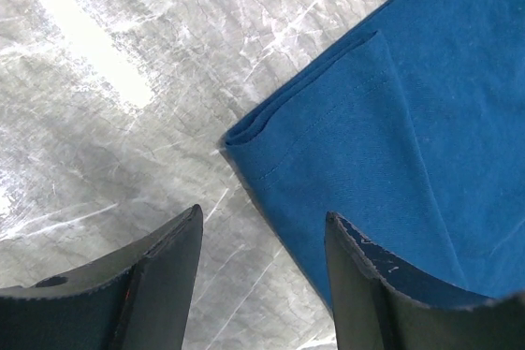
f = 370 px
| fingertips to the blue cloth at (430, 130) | 15.0 centimeters. |
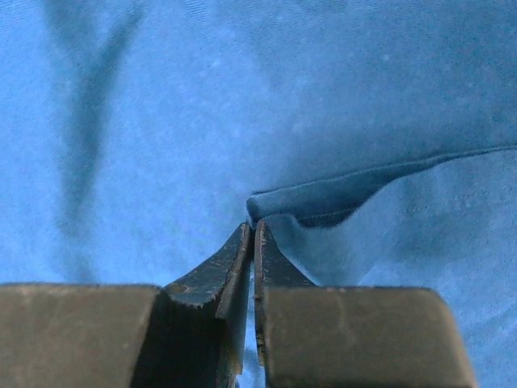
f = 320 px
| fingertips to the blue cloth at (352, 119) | 6.6 centimeters. |
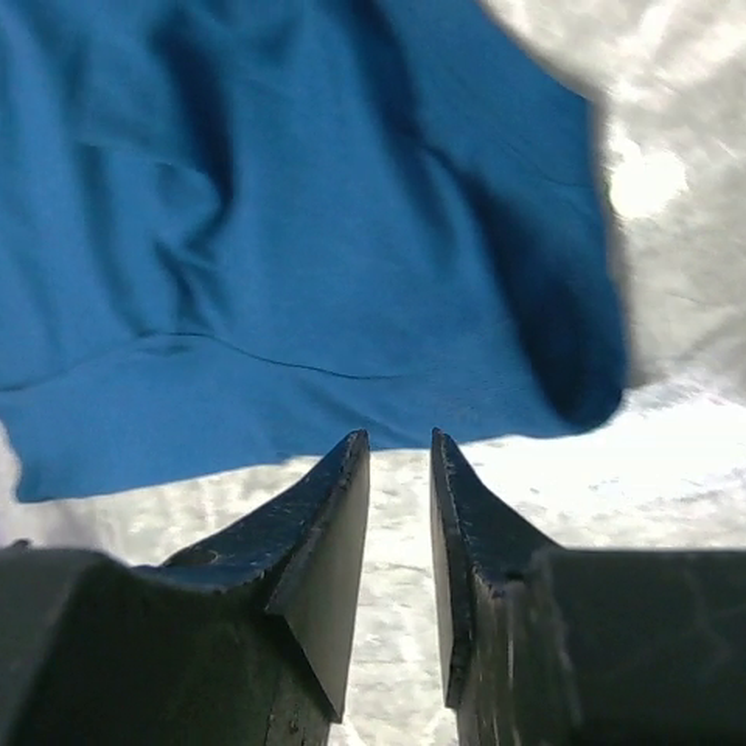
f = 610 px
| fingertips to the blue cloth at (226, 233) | 17.7 centimeters. |
